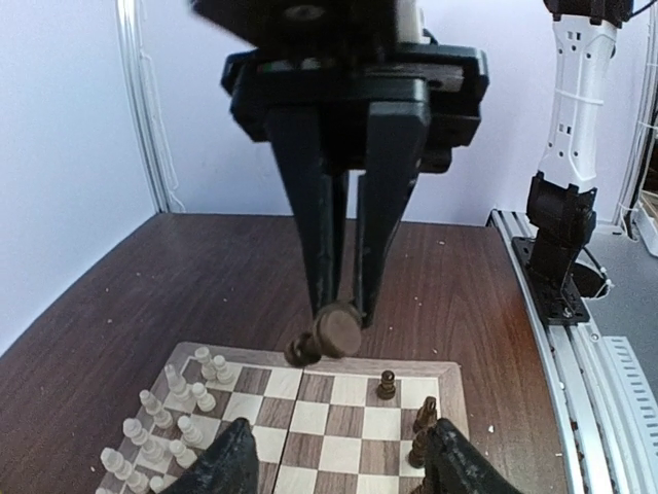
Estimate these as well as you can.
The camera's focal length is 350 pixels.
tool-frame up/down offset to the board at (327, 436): Down 6 inches.
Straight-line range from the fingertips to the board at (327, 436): 7 inches.
